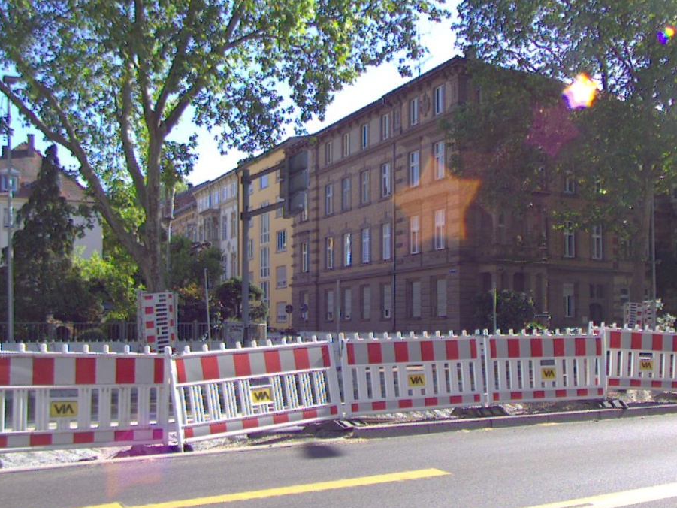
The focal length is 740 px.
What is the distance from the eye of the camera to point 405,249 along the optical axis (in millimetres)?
42893

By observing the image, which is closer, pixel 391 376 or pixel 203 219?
pixel 391 376

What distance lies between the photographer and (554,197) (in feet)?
147

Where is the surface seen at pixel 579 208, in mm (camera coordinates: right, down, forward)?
(11945, -2116, 37148)

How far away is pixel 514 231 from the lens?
39.7 m

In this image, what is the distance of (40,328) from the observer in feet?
79.9

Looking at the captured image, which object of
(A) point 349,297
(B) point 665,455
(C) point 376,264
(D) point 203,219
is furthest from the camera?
(D) point 203,219

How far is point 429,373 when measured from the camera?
25.9 m

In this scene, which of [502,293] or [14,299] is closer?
[14,299]

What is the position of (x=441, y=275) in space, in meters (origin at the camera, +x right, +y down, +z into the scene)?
(5.60, 1.17, 40.40)

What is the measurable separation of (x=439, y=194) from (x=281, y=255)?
2124cm

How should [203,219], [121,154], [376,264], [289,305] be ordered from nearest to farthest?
[121,154]
[376,264]
[289,305]
[203,219]

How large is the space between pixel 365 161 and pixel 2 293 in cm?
2858

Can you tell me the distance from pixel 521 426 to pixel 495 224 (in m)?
35.6

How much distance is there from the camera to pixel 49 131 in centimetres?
2048

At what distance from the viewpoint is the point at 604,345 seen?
1101 cm

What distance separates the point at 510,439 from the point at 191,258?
24.1 m

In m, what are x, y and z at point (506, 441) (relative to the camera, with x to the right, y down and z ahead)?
(1.86, 2.00, 8.12)

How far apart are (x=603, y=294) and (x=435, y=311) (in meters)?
13.3

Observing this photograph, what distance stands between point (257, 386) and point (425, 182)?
2318 centimetres

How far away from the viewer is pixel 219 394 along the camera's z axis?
59.4ft

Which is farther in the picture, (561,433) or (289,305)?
(289,305)

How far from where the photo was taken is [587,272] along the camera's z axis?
46010 mm
